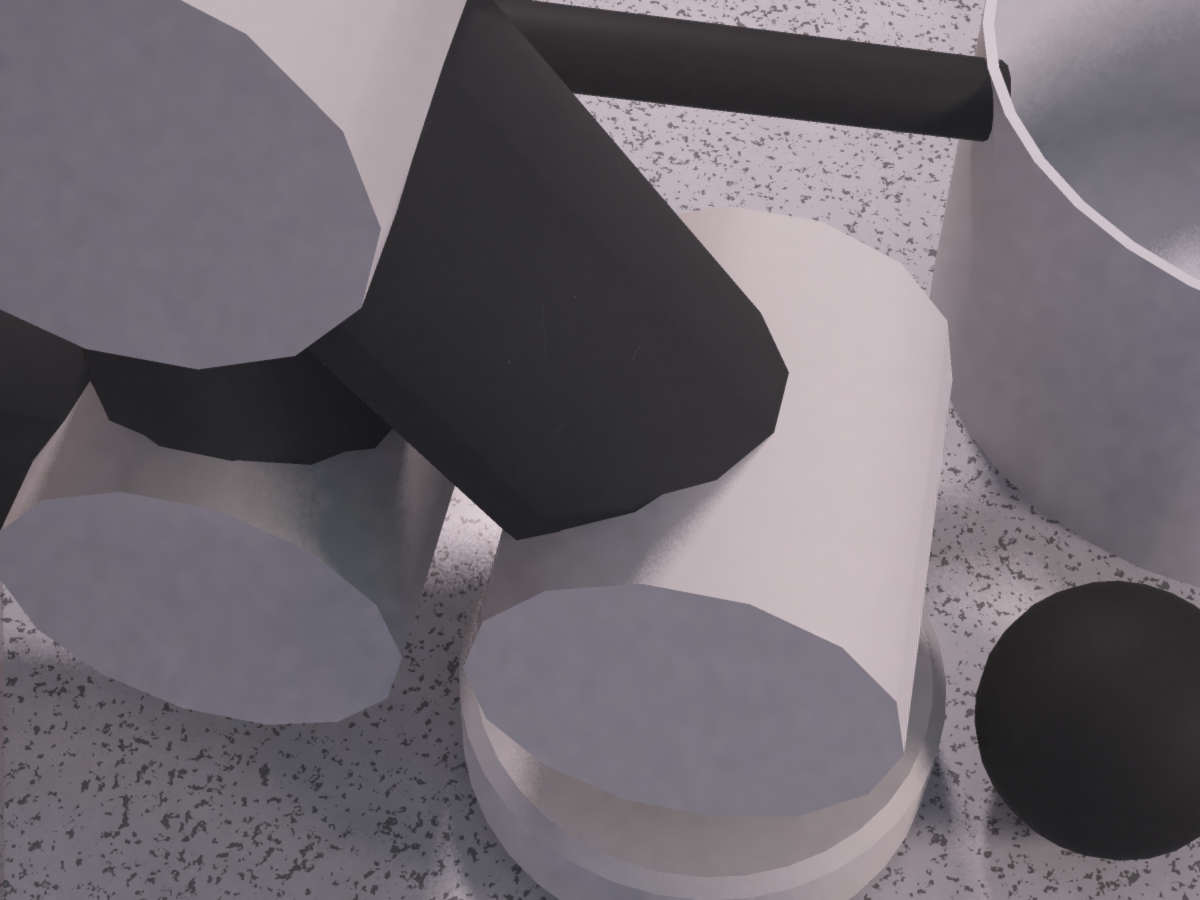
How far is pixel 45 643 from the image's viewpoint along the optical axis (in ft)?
1.787

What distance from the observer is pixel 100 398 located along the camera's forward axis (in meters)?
0.433

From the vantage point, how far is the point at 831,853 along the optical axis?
18.71 inches

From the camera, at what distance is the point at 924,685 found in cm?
50.2

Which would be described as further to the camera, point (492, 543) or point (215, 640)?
point (492, 543)

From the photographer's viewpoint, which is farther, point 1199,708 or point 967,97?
point 967,97

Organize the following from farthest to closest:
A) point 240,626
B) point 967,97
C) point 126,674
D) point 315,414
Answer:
point 967,97, point 126,674, point 240,626, point 315,414

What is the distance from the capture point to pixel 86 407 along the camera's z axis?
1.437ft

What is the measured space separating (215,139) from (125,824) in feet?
0.848

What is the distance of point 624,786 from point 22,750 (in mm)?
173

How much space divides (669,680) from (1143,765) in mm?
126

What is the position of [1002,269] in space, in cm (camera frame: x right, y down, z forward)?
(10.9, -4.9, 53.8)

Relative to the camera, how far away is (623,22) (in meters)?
0.502

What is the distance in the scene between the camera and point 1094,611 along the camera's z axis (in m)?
0.480

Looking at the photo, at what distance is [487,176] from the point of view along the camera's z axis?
354 mm

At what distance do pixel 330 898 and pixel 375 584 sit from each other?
0.112 meters

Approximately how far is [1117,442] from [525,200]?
23.5cm

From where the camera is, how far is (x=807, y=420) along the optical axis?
1.353ft

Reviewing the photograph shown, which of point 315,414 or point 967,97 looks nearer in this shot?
point 315,414

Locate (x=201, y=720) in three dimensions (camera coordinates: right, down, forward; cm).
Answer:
(-10.7, 7.2, 53.1)

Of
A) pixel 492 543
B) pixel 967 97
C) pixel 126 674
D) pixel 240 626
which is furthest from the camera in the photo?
pixel 492 543

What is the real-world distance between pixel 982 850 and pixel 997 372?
0.135 metres

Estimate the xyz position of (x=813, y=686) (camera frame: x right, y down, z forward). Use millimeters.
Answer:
(43, 48, 402)
